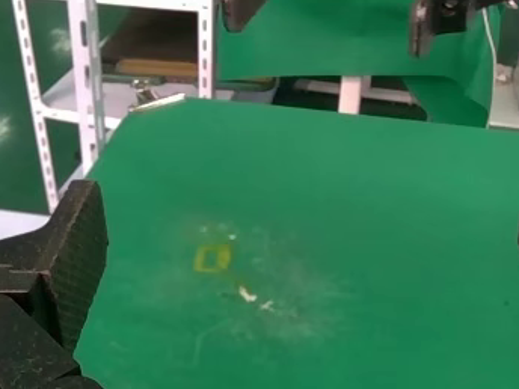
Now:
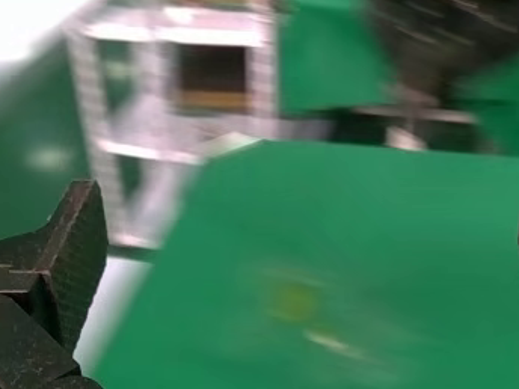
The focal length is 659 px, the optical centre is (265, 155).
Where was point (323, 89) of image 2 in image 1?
[264, 58]
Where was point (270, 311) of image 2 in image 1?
[200, 268]
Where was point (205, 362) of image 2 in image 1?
[130, 319]
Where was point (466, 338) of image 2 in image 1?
[399, 297]
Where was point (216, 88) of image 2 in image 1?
[154, 56]
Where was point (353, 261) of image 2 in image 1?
[288, 220]
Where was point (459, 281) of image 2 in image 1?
[394, 241]
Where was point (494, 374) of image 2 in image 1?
[425, 332]
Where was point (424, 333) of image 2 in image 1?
[357, 292]
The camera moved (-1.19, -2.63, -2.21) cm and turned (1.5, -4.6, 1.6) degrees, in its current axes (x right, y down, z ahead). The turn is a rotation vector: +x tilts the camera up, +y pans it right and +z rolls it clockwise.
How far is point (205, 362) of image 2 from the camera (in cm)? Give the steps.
Same point in image 1: (130, 319)
Lens distortion: small
Corrected for the turn = (130, 319) rotated by (-1.5, 4.6, -1.6) degrees = (188, 338)
Shift in y = 338 - 362 = -24 px
Pixels from centre = 338 - 155 = 183 px
Depth = (focal length * move down - pixels from centre * move ahead) / shift = (659 * (-2.63) - 183 * (-2.21)) / (-24) = (-1733.17 - (-404.43)) / (-24) = -1328.74 / (-24) = 55.4 cm
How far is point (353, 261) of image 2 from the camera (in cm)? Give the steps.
Same point in image 1: (288, 220)
Lens distortion: small
Corrected for the turn = (288, 220) rotated by (-1.5, 4.6, -1.6) degrees = (343, 237)
Shift in y = 237 - 261 = -24 px
Pixels from centre = 237 - 155 = 82 px
Depth = (focal length * move down - pixels from centre * move ahead) / shift = (659 * (-2.63) - 82 * (-2.21)) / (-24) = (-1733.17 - (-181.22)) / (-24) = -1551.95 / (-24) = 64.7 cm
